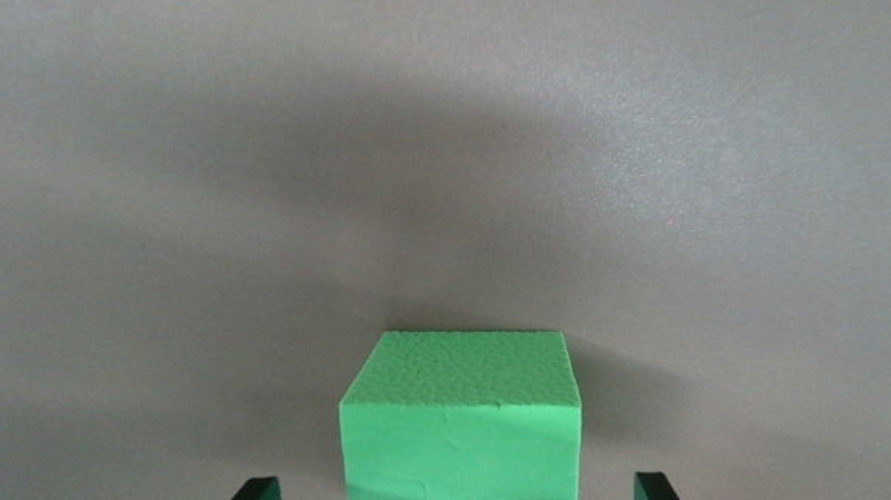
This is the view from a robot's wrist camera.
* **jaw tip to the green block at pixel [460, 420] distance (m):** 0.029
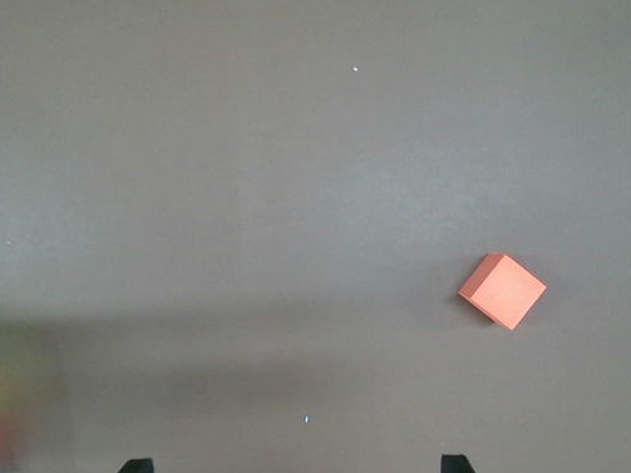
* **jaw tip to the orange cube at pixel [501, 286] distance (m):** 0.418
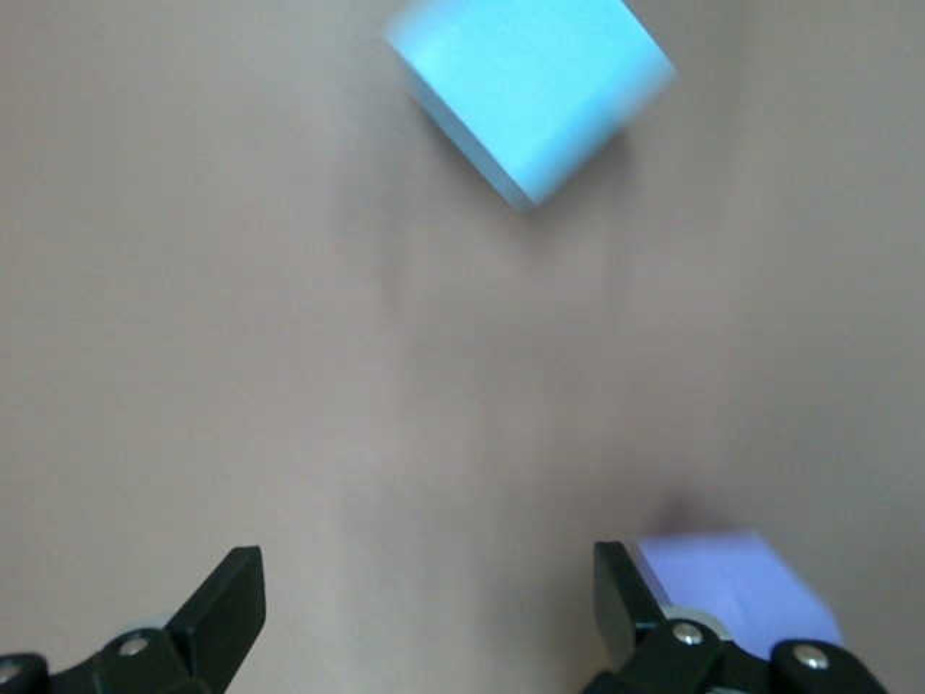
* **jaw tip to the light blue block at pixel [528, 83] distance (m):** 0.144
